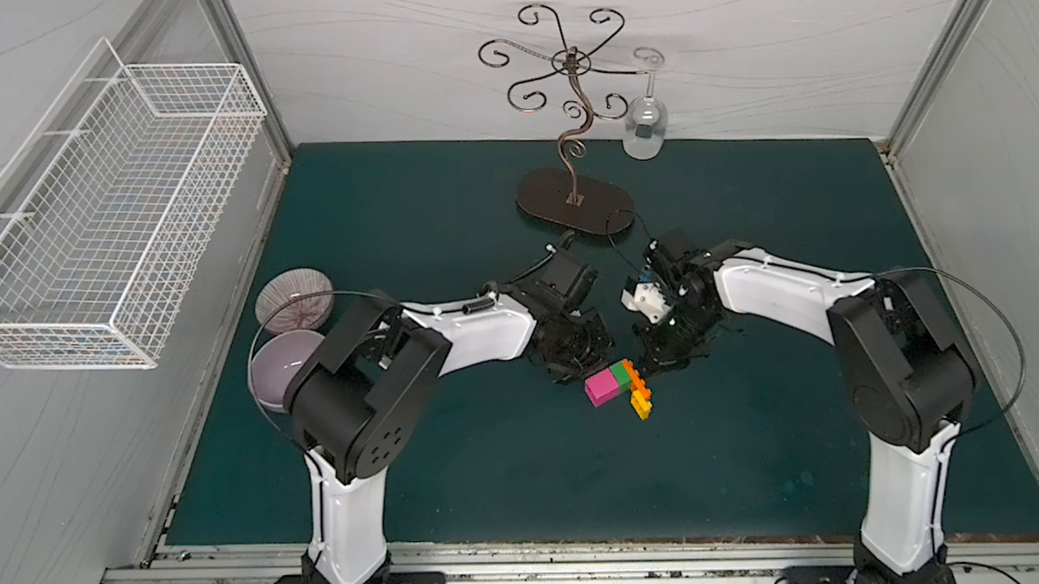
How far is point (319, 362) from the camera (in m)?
0.526
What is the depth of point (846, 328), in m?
0.531
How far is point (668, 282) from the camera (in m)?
0.831
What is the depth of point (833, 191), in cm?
118.8
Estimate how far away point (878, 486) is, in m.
0.621
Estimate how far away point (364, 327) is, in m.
0.531
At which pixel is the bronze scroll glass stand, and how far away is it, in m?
(560, 198), 1.129 m
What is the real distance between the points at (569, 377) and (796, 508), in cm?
33.3
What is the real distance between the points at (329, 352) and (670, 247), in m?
0.445
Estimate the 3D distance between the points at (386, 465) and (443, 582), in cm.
34.0
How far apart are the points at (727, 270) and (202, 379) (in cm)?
81.5
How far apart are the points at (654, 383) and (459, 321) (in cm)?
41.6
